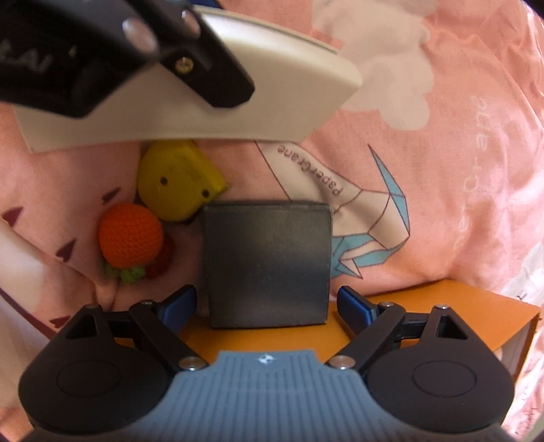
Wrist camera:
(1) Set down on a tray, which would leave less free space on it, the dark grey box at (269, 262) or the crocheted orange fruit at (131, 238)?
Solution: The dark grey box
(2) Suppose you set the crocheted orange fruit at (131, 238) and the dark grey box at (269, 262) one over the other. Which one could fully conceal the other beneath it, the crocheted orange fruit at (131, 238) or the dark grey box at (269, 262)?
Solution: The dark grey box
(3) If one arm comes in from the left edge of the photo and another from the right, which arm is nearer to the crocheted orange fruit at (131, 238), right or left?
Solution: Left
